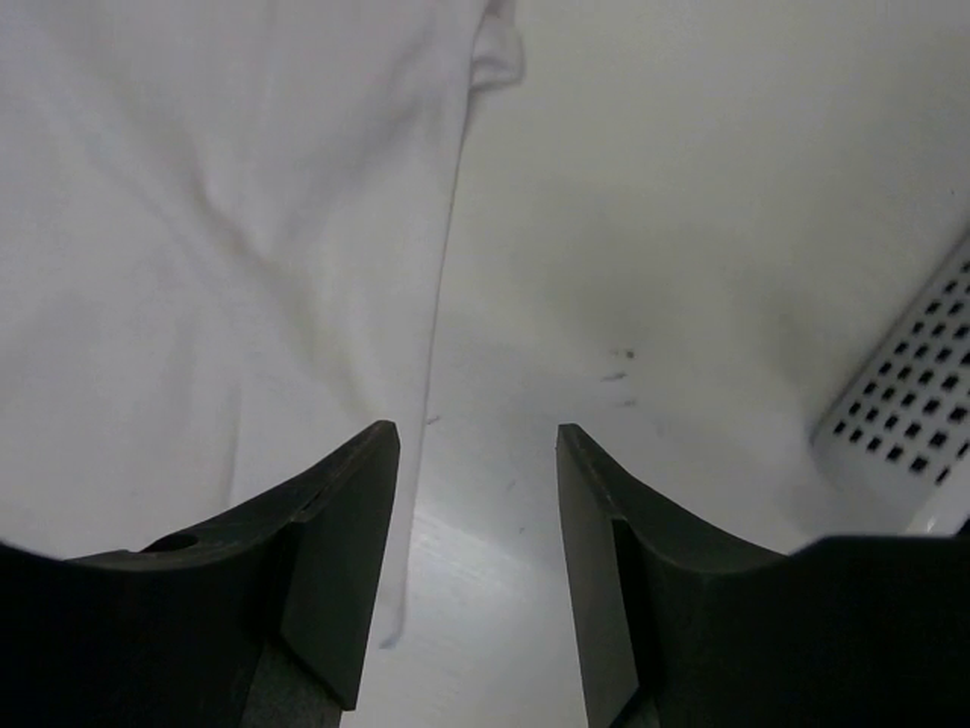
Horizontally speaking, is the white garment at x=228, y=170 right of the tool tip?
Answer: No.
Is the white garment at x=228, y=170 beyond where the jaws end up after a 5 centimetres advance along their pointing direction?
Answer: Yes.
